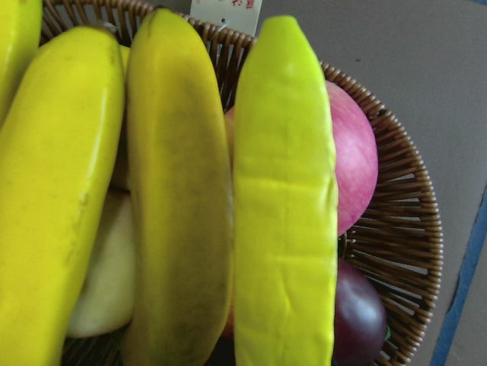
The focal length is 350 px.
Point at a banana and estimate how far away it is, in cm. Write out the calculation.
Pixel: (285, 214)
Edges: (233, 191), (337, 191)
Apparent size = 337 - 233 = 104 px
True size ≈ 3.1 cm
Depth = focal length * true size / apparent size = 350 * 3.1 / 104 = 10.4 cm
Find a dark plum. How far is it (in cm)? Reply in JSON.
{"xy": [358, 321], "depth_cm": 17.6}
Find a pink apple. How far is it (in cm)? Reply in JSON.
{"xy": [351, 163], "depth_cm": 14.6}
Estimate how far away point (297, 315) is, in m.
0.096
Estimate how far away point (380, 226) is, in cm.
21.1
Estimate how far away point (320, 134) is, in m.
0.102
